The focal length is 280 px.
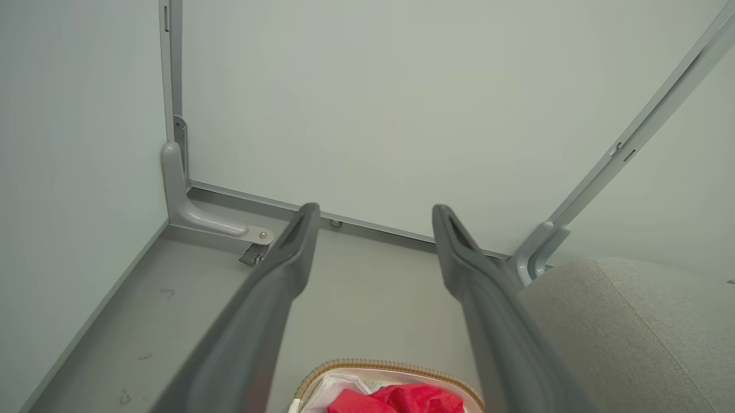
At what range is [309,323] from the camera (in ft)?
1.90

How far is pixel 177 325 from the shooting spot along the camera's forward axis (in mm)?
494

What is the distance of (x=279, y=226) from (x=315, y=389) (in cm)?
45.1

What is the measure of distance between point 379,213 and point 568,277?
17.13 inches

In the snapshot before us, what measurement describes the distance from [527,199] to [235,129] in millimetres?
744

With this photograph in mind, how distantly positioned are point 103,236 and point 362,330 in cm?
48.7

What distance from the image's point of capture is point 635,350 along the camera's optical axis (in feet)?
1.28

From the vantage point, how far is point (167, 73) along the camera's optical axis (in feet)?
1.39

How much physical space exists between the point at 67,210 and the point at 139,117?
158 mm

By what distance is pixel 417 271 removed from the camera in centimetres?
80.0

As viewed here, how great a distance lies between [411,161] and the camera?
0.66m

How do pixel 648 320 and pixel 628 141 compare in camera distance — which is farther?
pixel 628 141

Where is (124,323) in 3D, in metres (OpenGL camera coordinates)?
(-0.426, -0.222, -0.468)

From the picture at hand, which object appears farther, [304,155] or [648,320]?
[304,155]

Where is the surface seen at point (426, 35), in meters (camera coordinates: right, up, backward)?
(0.107, 0.296, -0.506)

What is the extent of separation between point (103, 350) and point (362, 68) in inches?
25.98

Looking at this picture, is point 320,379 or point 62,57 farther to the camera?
point 320,379

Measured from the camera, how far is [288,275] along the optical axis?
7.5 centimetres

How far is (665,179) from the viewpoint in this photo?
0.71 m

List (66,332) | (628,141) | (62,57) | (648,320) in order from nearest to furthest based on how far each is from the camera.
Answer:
(62,57) < (66,332) < (648,320) < (628,141)

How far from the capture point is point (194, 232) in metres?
0.66

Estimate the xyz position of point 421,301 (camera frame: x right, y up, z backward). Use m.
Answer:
(0.138, -0.268, -0.718)

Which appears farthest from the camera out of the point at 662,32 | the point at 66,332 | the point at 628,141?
the point at 628,141
